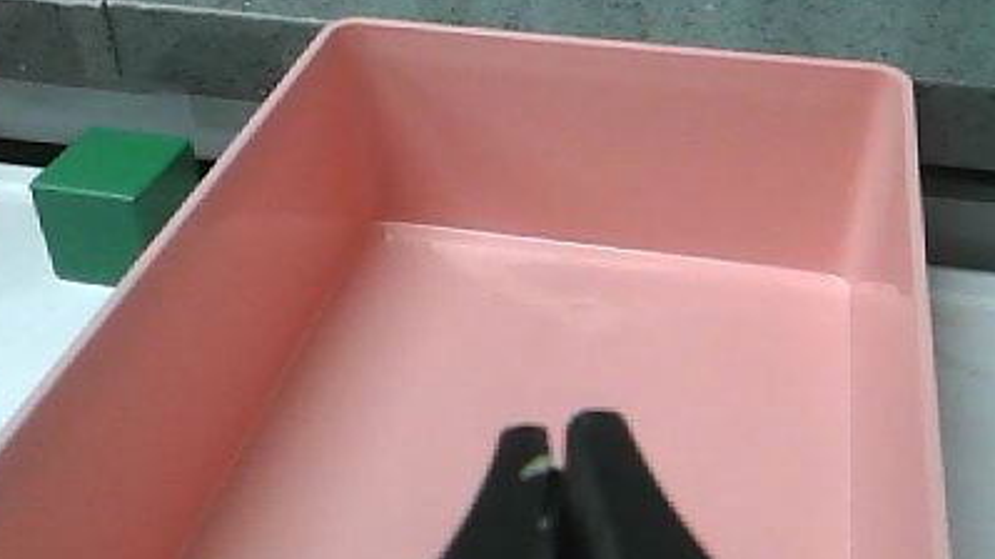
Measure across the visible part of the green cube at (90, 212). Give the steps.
Physical size ≈ 6.7 cm
Edge pixels: (53, 258), (154, 134)
Size in pixels = √((154 − 53)² + (258 − 134)²) = 160 px
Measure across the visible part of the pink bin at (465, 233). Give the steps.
Physical size ≈ 24.7 cm
Edge pixels: (13, 422), (935, 390)
Size in pixels = √((935 − 13)² + (422 − 390)²) = 923 px
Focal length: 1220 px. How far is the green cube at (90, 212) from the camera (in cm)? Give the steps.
Distance from the camera = focal length × physical size ÷ size in pixels = 1220 × 6.7 ÷ 160 = 51.1 cm
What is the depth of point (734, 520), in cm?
42.3
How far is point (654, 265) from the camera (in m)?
0.54
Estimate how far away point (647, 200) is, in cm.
53.3
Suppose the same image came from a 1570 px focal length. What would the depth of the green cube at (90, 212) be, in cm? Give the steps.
Distance from the camera = focal length × physical size ÷ size in pixels = 1570 × 6.7 ÷ 160 = 65.7 cm
